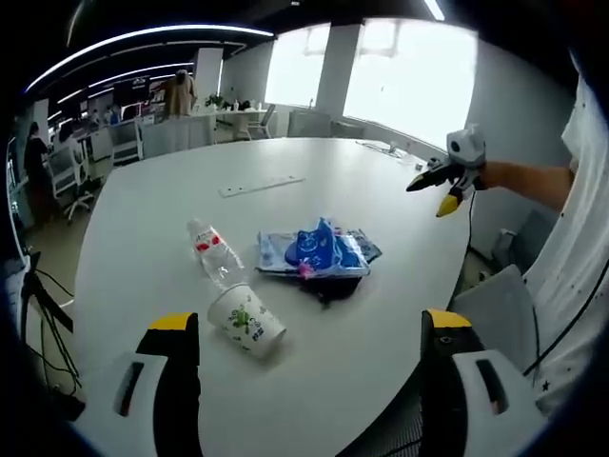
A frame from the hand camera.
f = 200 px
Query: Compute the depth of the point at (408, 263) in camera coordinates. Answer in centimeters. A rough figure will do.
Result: About 41 cm from the camera.
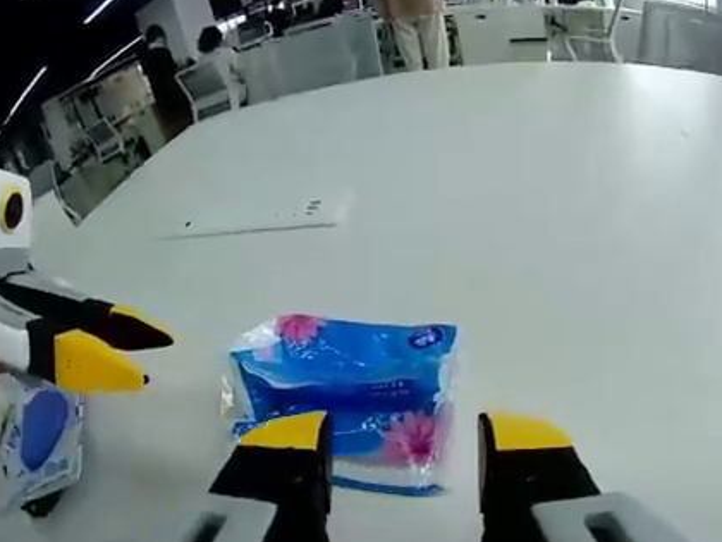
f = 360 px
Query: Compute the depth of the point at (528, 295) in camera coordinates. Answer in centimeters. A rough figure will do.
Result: About 23 cm from the camera.
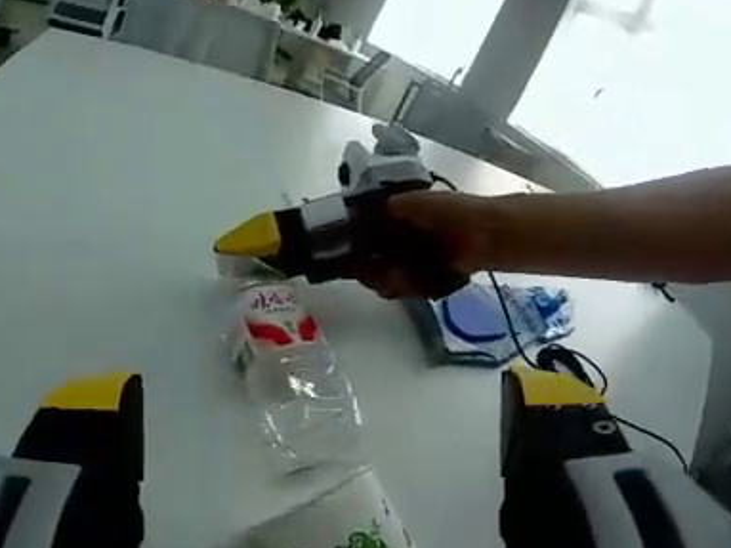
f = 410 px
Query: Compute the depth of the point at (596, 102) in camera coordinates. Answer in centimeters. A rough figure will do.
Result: About 227 cm from the camera.
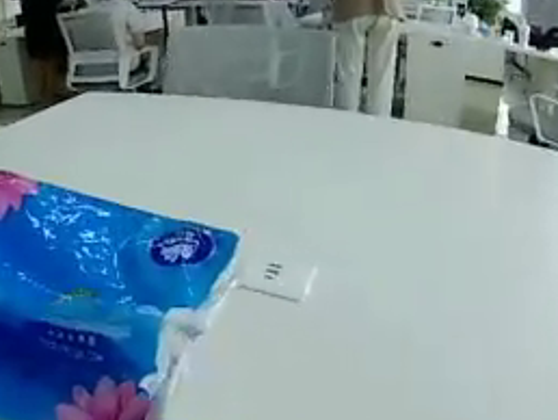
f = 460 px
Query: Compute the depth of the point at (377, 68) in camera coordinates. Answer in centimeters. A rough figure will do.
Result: About 255 cm from the camera.
